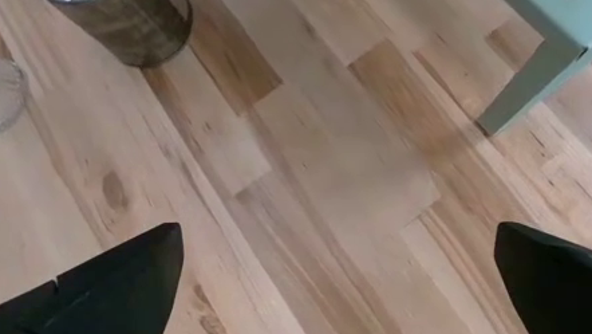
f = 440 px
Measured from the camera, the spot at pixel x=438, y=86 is 31.0 cm away.
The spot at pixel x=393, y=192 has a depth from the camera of 29.8 cm.
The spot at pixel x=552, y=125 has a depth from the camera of 28.9 cm.
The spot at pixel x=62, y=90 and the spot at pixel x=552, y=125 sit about 38.0 cm from each other.
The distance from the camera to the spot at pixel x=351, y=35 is 33.1 cm.
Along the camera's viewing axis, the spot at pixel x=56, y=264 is 33.1 cm out.
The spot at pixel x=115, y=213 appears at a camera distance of 33.1 cm.
